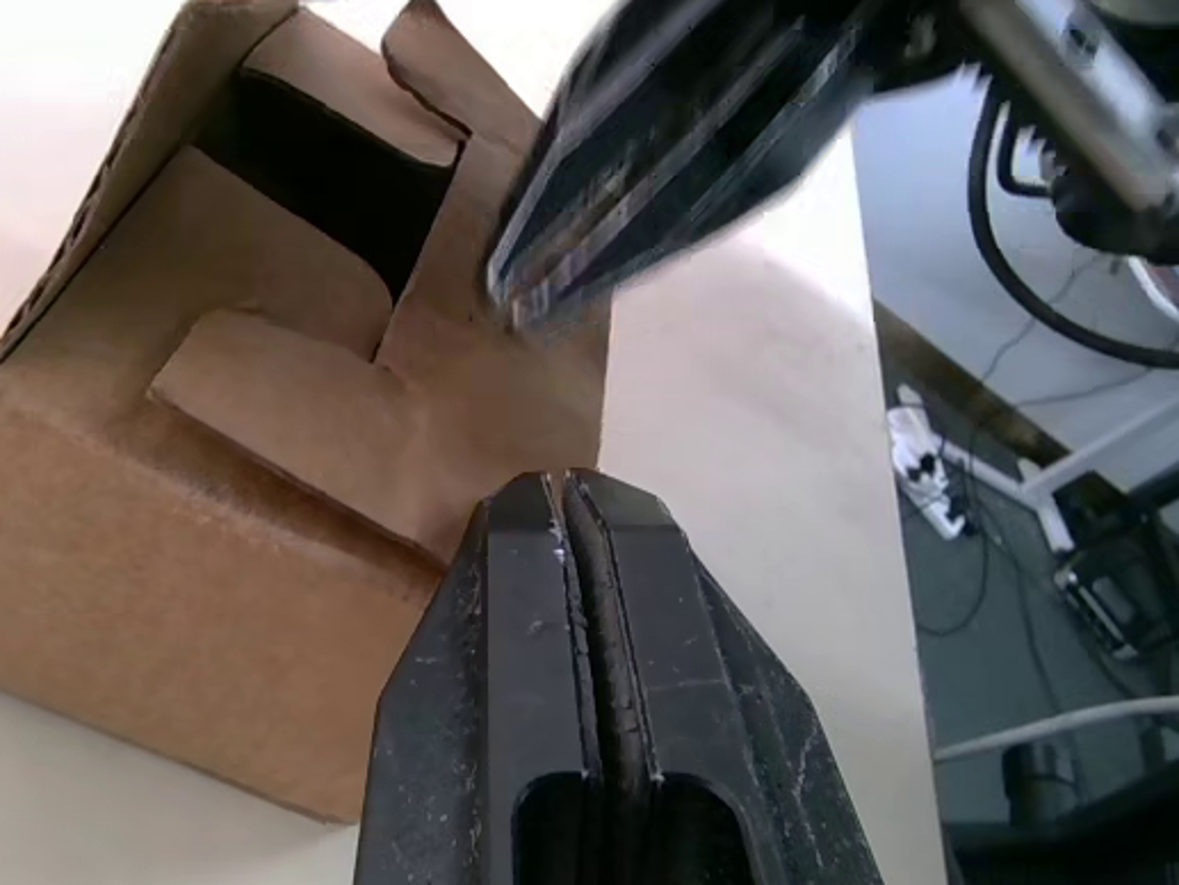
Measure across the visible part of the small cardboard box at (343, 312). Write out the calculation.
Physical span ≈ 12.4 cm
Opposite edges: (111, 731), (482, 63)
Span in the image = √((482 − 111)² + (731 − 63)²) = 764 px
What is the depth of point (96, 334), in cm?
9.3
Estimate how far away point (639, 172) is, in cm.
10.5
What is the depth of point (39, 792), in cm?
11.9
